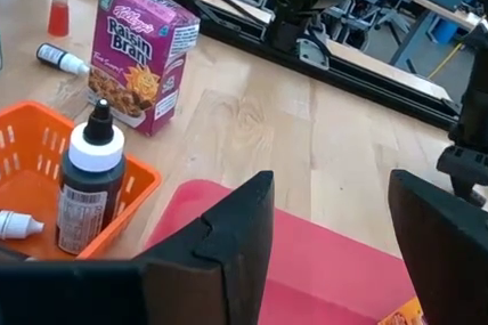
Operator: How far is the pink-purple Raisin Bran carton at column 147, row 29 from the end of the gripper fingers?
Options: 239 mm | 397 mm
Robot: 239 mm
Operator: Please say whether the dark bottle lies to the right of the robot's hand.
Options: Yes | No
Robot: No
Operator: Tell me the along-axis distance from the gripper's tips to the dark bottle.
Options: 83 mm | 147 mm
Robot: 83 mm
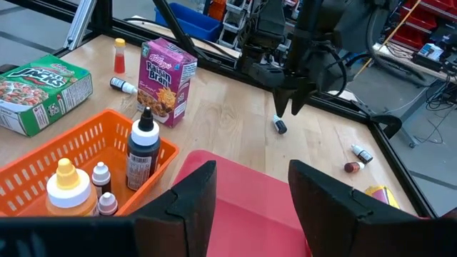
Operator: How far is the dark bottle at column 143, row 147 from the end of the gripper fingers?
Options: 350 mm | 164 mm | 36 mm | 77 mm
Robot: 164 mm
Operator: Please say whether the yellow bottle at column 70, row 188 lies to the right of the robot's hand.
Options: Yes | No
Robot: No
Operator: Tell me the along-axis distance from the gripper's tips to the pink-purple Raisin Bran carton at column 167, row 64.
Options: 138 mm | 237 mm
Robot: 237 mm
